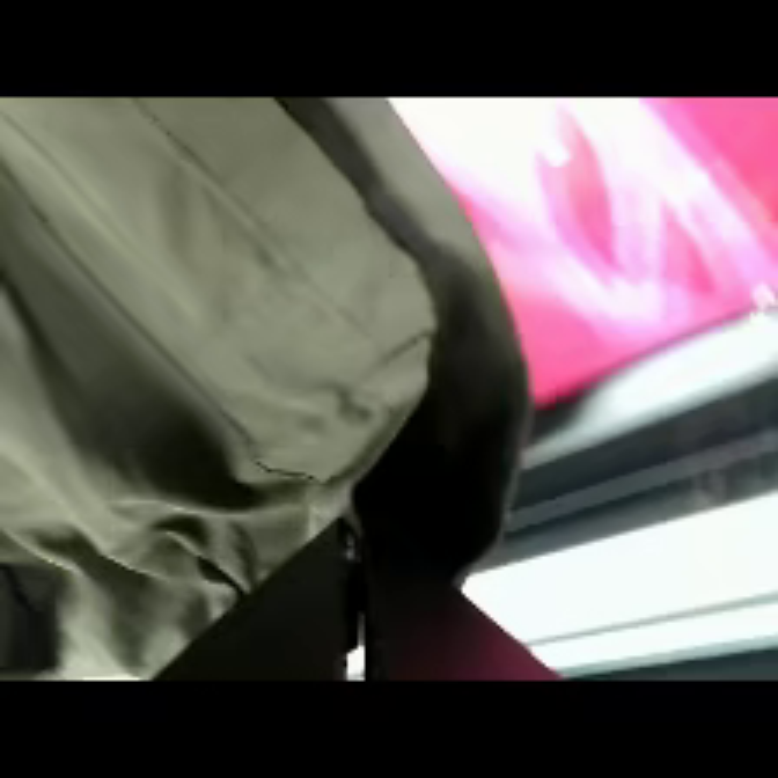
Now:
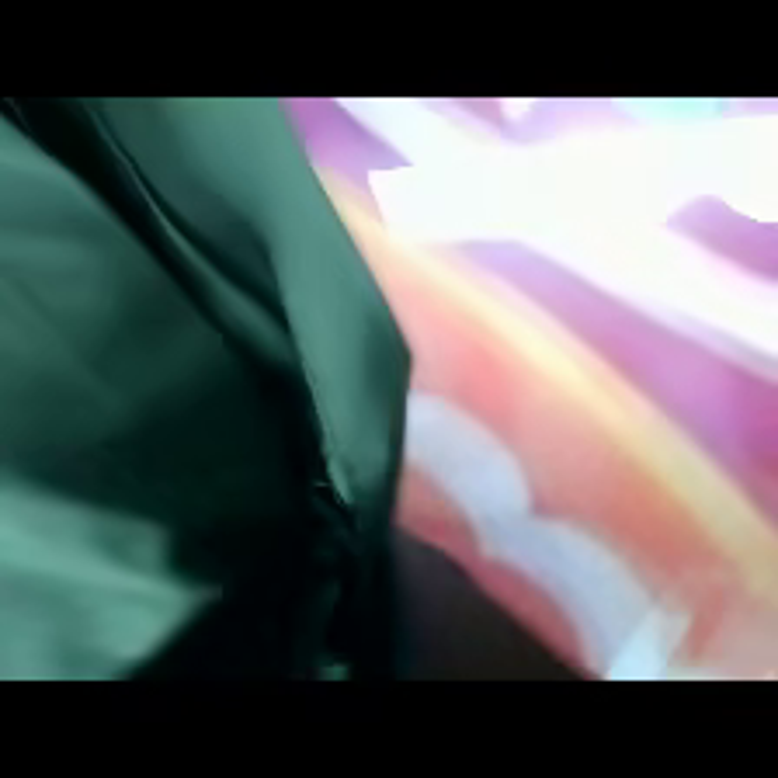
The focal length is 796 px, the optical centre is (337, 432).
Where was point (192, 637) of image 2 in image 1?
on the gripper
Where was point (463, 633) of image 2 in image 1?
on the gripper
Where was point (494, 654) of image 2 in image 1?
on the gripper
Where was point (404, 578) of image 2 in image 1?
on the gripper
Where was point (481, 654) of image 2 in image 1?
on the gripper
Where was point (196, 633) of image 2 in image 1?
on the gripper
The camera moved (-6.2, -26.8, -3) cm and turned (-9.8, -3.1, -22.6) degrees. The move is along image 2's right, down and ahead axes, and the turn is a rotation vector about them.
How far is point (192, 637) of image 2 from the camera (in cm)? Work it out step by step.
Same point in image 1: it moves with the camera, so can't triangulate
Depth by eye ≈ 10.8 cm
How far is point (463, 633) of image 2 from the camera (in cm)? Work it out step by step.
Same point in image 1: it moves with the camera, so can't triangulate
Depth by eye ≈ 11.1 cm
